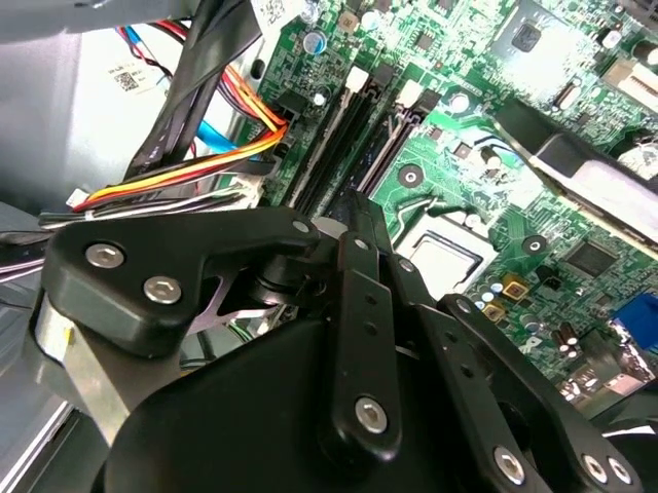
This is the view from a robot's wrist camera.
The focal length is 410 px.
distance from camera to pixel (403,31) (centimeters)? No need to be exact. 16 cm.
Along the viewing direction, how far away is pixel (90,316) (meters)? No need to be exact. 0.07 m.
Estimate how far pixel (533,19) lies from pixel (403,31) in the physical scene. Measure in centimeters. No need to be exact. 5 cm.
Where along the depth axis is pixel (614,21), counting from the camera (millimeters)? 152 mm.
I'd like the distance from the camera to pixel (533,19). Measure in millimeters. 154 mm.
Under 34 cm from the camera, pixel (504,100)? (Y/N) Y.
